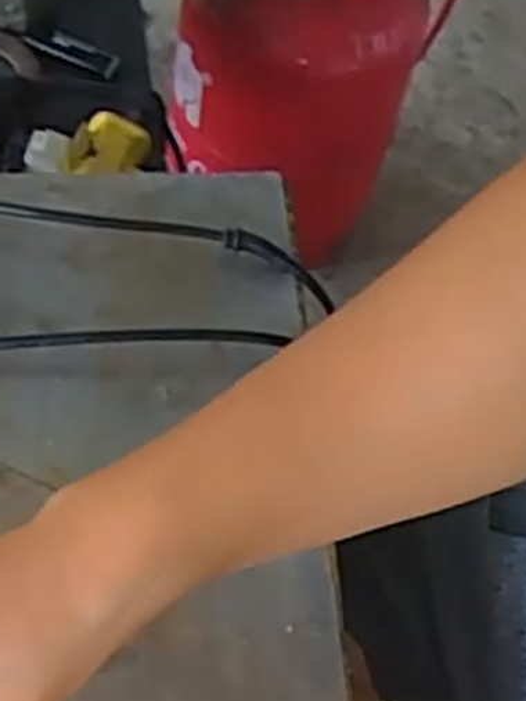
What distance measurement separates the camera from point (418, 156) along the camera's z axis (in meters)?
1.751

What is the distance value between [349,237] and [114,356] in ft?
3.525

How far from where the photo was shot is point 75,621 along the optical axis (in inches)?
11.86

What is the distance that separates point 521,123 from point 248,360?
4.616 feet

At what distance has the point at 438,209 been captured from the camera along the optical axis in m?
1.663

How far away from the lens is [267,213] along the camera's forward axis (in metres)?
0.607

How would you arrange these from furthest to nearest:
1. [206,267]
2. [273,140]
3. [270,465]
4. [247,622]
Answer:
[273,140]
[206,267]
[247,622]
[270,465]

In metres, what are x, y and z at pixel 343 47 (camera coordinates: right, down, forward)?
(0.087, -0.333, 1.271)

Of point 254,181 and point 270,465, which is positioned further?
point 254,181

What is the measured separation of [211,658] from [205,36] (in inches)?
38.26

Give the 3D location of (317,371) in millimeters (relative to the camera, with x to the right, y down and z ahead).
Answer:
(17, 7, 340)

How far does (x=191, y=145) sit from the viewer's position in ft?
4.576

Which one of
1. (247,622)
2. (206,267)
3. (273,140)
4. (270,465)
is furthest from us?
(273,140)

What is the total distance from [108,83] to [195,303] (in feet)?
1.151

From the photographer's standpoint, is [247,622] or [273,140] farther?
[273,140]

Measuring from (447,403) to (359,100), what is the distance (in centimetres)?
108.1

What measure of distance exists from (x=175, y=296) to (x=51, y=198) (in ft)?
0.287

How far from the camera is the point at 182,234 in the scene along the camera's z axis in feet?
1.914

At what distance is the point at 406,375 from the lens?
1.087ft

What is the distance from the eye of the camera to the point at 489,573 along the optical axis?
0.564 meters

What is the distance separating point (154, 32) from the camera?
183.4cm

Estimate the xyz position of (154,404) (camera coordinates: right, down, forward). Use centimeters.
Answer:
(-5.6, 2.8, 53.3)
